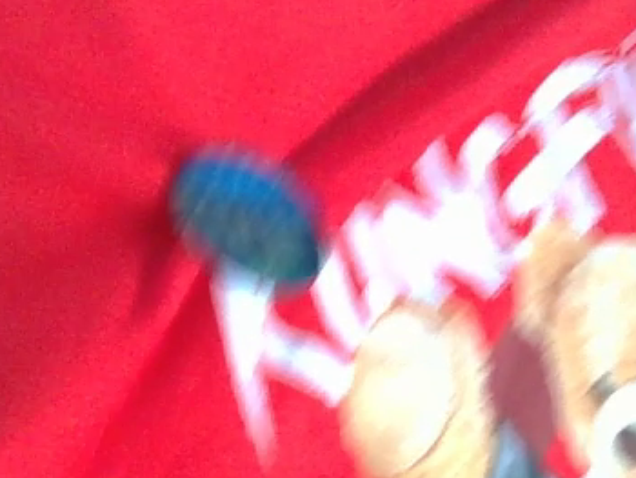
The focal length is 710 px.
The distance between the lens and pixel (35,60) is 172 mm.
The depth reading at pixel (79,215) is 171 mm.
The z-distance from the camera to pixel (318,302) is 201 mm.
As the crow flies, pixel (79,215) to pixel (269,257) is 48 mm.
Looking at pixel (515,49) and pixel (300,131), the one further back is pixel (515,49).
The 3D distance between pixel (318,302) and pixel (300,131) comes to 50 mm.
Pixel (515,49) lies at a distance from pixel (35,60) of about 174 mm.
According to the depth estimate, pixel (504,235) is 248 mm from the camera.
